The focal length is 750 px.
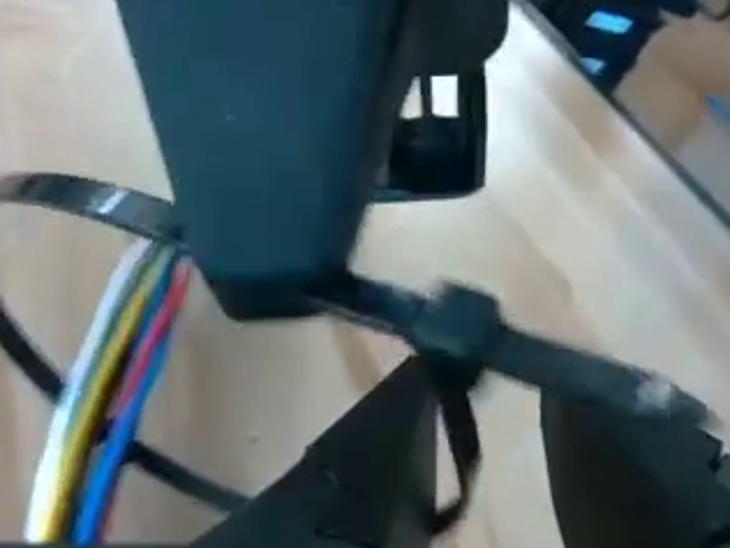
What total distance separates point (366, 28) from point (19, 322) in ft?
0.43

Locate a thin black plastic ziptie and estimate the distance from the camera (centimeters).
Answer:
(19,264), 18.4 centimeters

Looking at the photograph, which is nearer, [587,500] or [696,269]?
[587,500]

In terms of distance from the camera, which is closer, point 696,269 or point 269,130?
point 269,130

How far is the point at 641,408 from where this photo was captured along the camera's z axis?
0.246 feet

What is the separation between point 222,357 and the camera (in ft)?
0.61

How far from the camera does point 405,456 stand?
7.2cm

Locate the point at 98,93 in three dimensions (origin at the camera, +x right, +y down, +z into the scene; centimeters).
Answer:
(-8.6, -5.8, 24.6)

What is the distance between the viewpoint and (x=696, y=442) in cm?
7.3

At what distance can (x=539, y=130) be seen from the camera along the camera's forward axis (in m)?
0.36

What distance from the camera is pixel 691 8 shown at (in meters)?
0.67

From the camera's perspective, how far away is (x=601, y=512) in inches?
2.98

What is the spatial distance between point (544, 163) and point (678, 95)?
9.257 feet

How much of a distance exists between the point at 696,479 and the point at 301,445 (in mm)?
122

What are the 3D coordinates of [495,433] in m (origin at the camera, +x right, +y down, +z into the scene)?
(0.036, 0.043, 0.202)

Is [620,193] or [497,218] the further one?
[620,193]

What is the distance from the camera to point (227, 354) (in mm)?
188

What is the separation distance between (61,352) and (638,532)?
13.9 cm
